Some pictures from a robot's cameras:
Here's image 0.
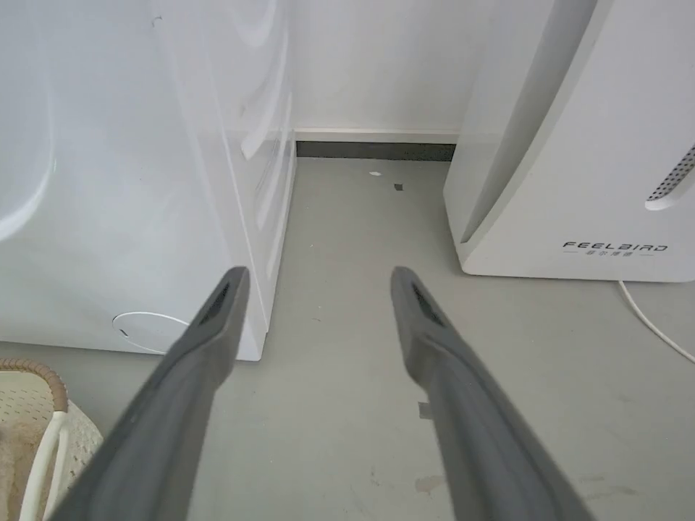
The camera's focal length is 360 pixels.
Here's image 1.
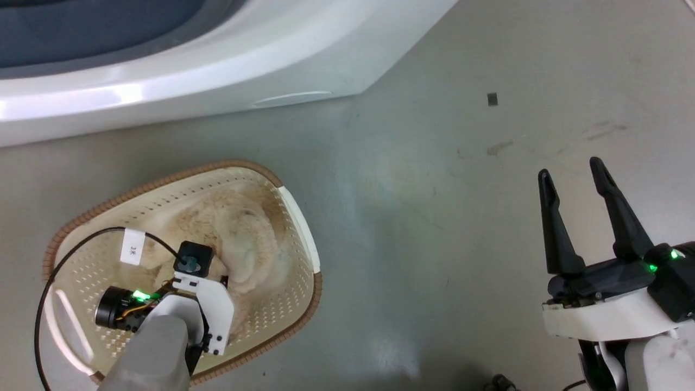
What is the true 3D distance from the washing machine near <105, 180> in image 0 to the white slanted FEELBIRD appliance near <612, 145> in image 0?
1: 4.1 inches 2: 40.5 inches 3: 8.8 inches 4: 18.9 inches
4
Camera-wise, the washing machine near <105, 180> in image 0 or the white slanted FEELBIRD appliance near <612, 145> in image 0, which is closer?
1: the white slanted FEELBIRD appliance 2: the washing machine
2
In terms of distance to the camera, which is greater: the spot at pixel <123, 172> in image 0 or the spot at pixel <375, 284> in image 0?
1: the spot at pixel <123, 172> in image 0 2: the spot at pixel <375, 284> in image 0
2
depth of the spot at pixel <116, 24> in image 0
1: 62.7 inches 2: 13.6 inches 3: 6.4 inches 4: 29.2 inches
3
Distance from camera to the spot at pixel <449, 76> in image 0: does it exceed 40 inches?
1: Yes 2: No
2
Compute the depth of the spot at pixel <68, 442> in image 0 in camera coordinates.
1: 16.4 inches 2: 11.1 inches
2
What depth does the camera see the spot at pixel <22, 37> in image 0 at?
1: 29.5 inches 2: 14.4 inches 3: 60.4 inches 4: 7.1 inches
4
